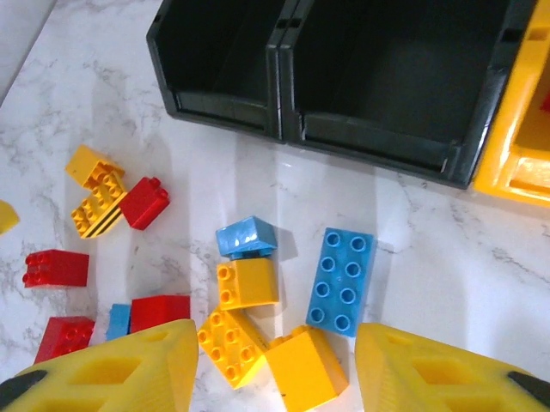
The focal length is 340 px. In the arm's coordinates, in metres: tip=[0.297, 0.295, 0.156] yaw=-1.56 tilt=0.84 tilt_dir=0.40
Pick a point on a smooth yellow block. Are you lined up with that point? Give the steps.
Smooth yellow block: at (308, 372)
Spot straight below the gripper: (364, 331)
Error right in the picture ~ -0.028 m
Error up in the picture ~ -0.023 m
Picture right, in the arm's axes = (cos(yaw), sin(yaw)) = (cos(-1.56), sin(-1.56)) = (0.011, -1.000)
Picture up, in the arm's axes = (-sin(yaw), cos(yaw)) = (1.000, 0.011)
Move = error right * picture right + error up * picture up = -0.028 * (0.011, -1.000) + (-0.023) * (1.000, 0.011) = (-0.023, 0.028) m
New position = tip + move = (0.297, 0.295) + (-0.023, 0.028) = (0.274, 0.323) m
Length of the move = sqrt((-0.023)**2 + 0.028**2) = 0.036 m
Lined up (within 0.02 m)? 0.036 >= 0.02, so no
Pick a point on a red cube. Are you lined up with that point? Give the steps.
Red cube: at (153, 311)
Spot straight below the gripper: (364, 331)
Error right in the picture ~ -0.146 m
Error up in the picture ~ 0.013 m
Picture right, in the arm's axes = (cos(yaw), sin(yaw)) = (cos(-1.56), sin(-1.56)) = (0.011, -1.000)
Picture up, in the arm's axes = (-sin(yaw), cos(yaw)) = (1.000, 0.011)
Move = error right * picture right + error up * picture up = -0.146 * (0.011, -1.000) + 0.013 * (1.000, 0.011) = (0.011, 0.146) m
New position = tip + move = (0.297, 0.295) + (0.011, 0.146) = (0.308, 0.441) m
Length of the move = sqrt(0.011**2 + 0.146**2) = 0.146 m
Lined up (within 0.02 m)? 0.146 >= 0.02, so no
